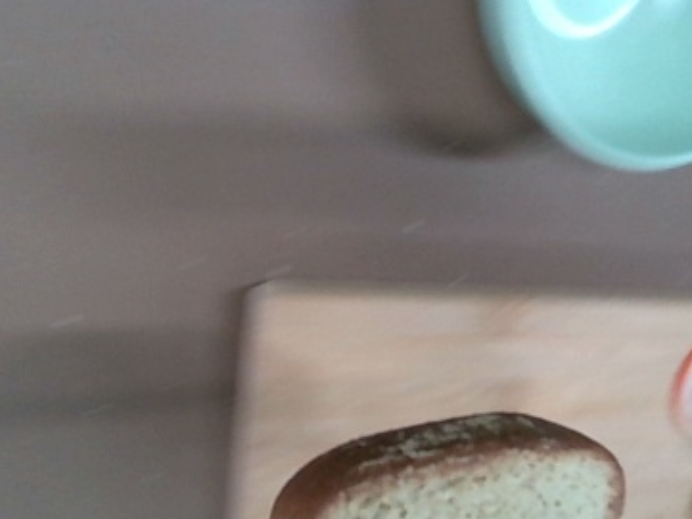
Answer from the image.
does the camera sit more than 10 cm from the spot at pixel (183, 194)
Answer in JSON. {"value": true}
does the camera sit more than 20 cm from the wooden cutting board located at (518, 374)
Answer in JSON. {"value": true}
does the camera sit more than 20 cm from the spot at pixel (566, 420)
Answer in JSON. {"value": true}
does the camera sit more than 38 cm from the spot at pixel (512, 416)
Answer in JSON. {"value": false}
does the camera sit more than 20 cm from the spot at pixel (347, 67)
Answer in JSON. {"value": true}
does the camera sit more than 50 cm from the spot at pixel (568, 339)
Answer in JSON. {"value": false}
